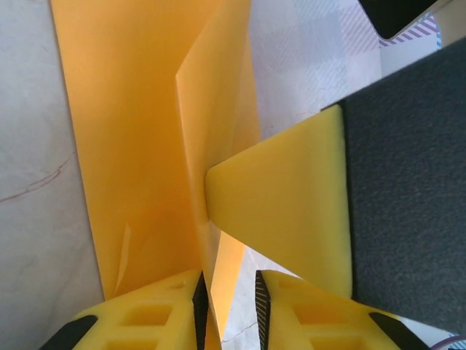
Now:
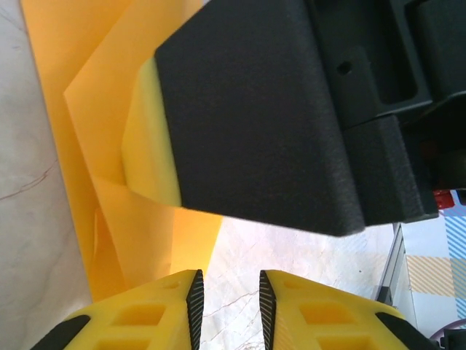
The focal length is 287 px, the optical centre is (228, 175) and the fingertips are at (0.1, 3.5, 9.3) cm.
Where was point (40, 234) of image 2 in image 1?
[49, 248]
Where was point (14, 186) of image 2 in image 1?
[19, 184]
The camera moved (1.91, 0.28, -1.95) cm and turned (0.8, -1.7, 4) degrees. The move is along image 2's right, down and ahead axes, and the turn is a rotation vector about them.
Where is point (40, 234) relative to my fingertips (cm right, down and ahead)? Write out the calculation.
Same point in image 1: (49, 248)
Lens distortion: small
Without the rotation = (49, 248) rotated by (-0.8, 1.7, -4) degrees = (65, 263)
Shift in y = 263 - 234 = 29 px
Pixels from centre = 263 - 175 = 88 px
Depth = (focal length × move down - pixels from centre × move ahead) / shift = (287 × 0.28 - 88 × (-1.95)) / 29 = (80.36 - (-171.6)) / 29 = 251.96 / 29 = 8.7 cm
Right of the camera = (x - centre x) × depth / focal length = (40 - 228) × 8.7 / 287 = -5.7 cm
Down from the camera = (y - centre y) × depth / focal length = (234 - 175) × 8.7 / 287 = 1.8 cm
From the fingertips = (right, down, depth) - fingertips = (-5.7, 1.8, 8.7) - (0.1, 3.5, 9.3) = (-5.8, -1.7, -0.6) cm
Would closing now pinch that exact spot? no
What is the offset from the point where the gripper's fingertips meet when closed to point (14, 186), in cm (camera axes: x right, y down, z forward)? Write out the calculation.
Same point in image 1: (19, 184)
Lens distortion: small
Without the rotation = (19, 184) rotated by (-0.8, 1.7, -4) degrees = (33, 202)
Shift in x = 33 - 14 = 19 px
Pixels from centre = 33 - 228 = -195 px
Depth = (focal length × move right - pixels from centre × move ahead) / shift = (287 × 1.91 - (-195) × (-1.95)) / 19 = (548.17 - 380.25) / 19 = 167.92 / 19 = 8.8 cm
Right of the camera = (x - centre x) × depth / focal length = (14 - 228) × 8.8 / 287 = -6.6 cm
Down from the camera = (y - centre y) × depth / focal length = (186 - 175) × 8.8 / 287 = 0.3 cm
From the fingertips = (right, down, depth) - fingertips = (-6.6, 0.3, 8.8) - (0.1, 3.5, 9.3) = (-6.7, -3.2, -0.5) cm
Would closing now pinch that exact spot? no
